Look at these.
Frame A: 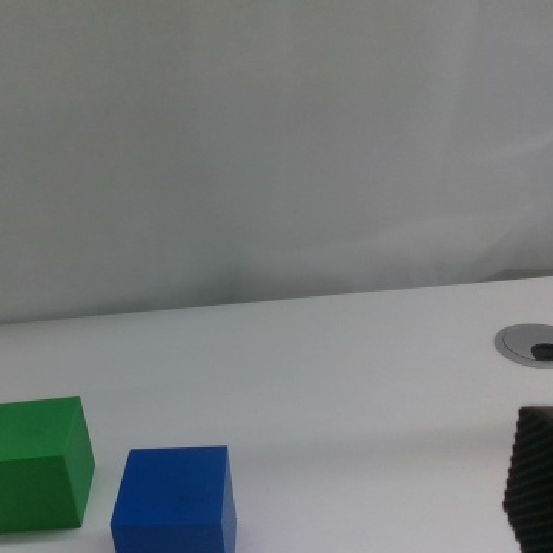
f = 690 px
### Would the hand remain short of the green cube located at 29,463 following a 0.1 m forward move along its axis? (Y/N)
Y

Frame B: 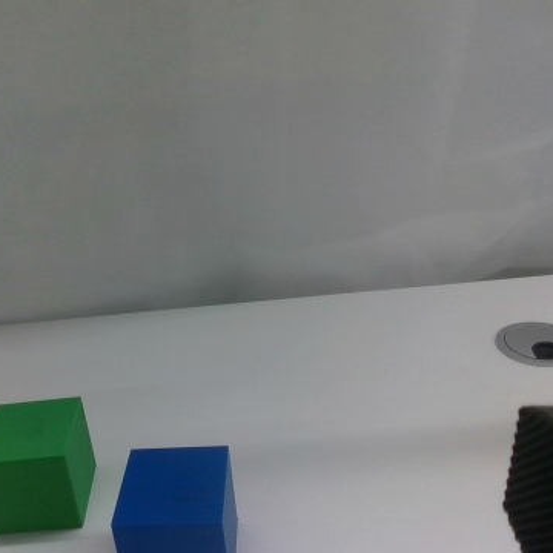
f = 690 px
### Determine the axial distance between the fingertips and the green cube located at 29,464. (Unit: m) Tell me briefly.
0.201 m.

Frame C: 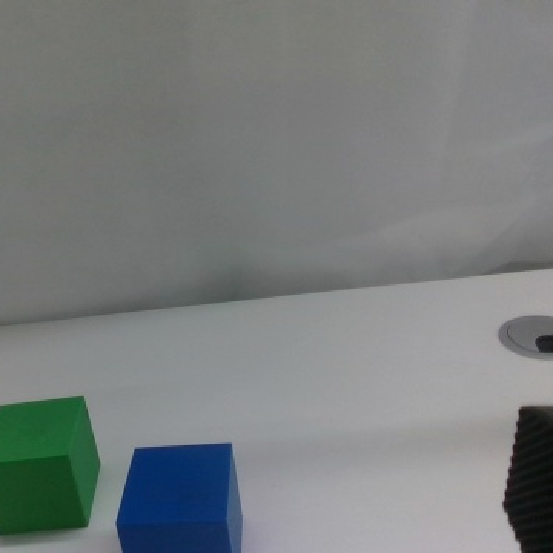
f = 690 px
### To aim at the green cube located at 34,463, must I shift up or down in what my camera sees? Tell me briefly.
Needs to go down.

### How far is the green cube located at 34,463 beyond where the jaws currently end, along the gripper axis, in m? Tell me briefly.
0.201 m.

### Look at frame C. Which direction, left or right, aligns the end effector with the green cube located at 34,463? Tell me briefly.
Easy: left.

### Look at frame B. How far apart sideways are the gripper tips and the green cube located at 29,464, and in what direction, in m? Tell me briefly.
0.094 m to the left, approximately.

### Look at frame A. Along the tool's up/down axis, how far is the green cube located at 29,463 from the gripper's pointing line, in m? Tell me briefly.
Approximately 0.142 m down.

